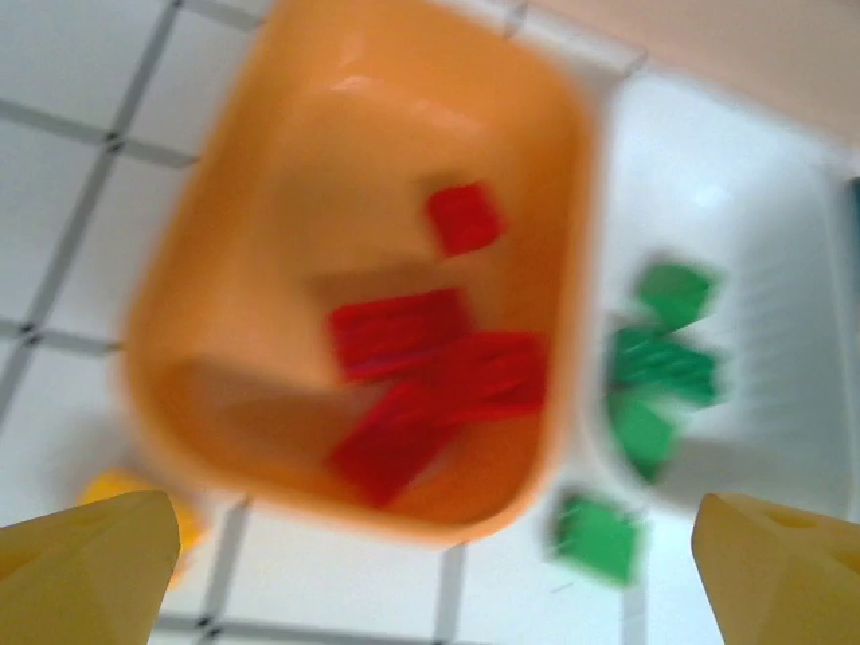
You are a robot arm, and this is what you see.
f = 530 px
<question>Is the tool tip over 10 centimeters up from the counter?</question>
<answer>yes</answer>
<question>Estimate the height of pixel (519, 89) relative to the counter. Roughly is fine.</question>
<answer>4 centimeters</answer>
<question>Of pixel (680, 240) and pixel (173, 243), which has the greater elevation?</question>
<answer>pixel (173, 243)</answer>
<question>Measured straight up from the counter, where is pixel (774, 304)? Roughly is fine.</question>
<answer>2 centimeters</answer>
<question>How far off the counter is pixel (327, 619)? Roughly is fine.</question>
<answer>0 centimeters</answer>
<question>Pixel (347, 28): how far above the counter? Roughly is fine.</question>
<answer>4 centimeters</answer>
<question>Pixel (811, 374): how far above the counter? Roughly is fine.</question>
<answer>4 centimeters</answer>
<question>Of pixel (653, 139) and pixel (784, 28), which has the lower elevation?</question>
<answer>pixel (653, 139)</answer>
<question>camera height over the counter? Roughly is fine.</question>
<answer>25 centimeters</answer>
